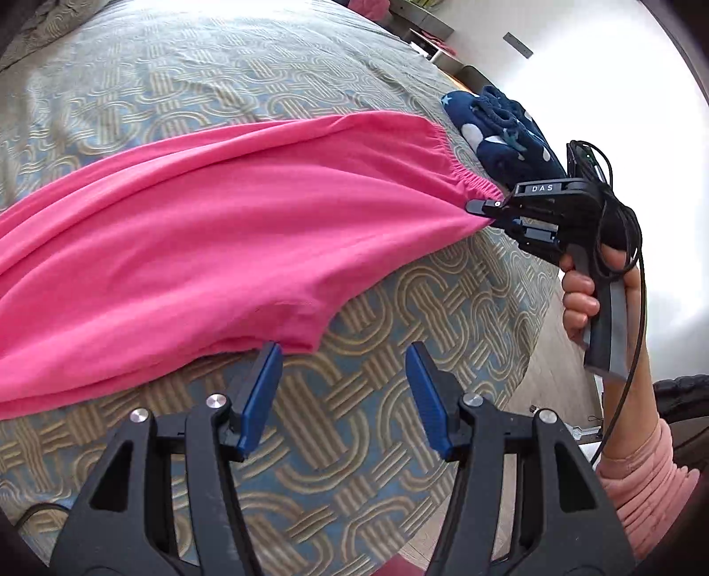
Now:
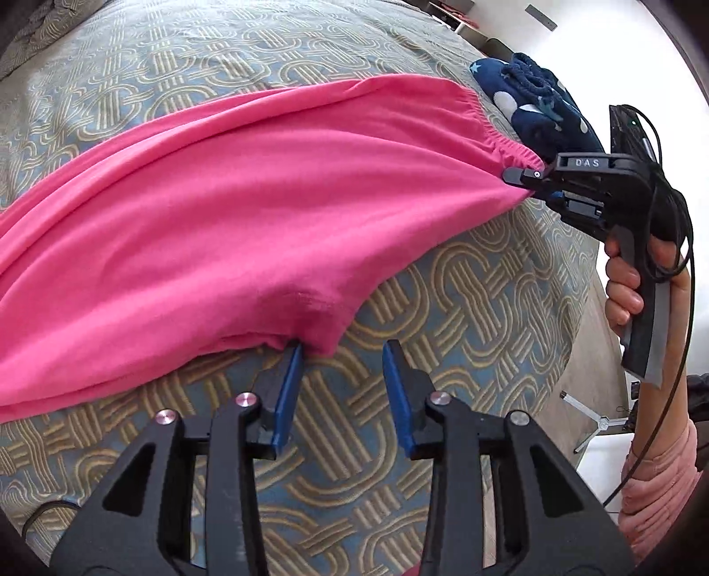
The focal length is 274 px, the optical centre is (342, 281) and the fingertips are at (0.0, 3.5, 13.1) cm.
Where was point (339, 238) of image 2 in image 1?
[318, 263]
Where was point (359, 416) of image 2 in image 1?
[334, 412]
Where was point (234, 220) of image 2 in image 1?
[227, 241]
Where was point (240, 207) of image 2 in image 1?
[232, 230]
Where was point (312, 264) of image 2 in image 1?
[297, 284]
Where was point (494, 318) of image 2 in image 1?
[452, 331]
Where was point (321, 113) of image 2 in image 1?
[304, 148]
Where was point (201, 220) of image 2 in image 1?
[198, 240]
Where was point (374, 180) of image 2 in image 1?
[349, 210]
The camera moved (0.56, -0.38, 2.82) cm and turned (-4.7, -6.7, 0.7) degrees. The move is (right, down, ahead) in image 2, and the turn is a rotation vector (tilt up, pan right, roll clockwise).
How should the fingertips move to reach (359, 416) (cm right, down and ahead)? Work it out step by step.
In image 1: (334, 412)
Lens distortion: small
Corrected for the turn = (334, 412) rotated by (4.7, 6.7, -0.7) degrees = (367, 386)
Shift in y = 386 - 416 = -30 px
Pixels from centre = 386 - 281 = 105 px
Depth = (focal length * move down - pixels from centre * move ahead) / shift = (274 * (-0.38) - 105 * 2.82) / (-30) = (-104.12 - 296.1) / (-30) = -400.22 / (-30) = 13.3 cm
Right of the camera ≈ 0.9 cm
Down from the camera ≈ 7.2 cm
Offset = (right, down, depth) - fingertips = (0.9, 7.2, 13.3) - (0.0, 3.5, 13.1) = (0.9, 3.7, 0.2) cm
Between the fingers? no
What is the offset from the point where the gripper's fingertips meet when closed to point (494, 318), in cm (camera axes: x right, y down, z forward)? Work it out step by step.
In image 1: (452, 331)
Lens distortion: too large to triangulate
Estimated depth ≈ 17.7 cm
Right of the camera ≈ 11.1 cm
Down from the camera ≈ 2.7 cm
Offset = (right, down, depth) - fingertips = (11.1, 2.7, 17.7) - (0.0, 3.5, 13.1) = (11.1, -0.8, 4.6) cm
Between the fingers? no
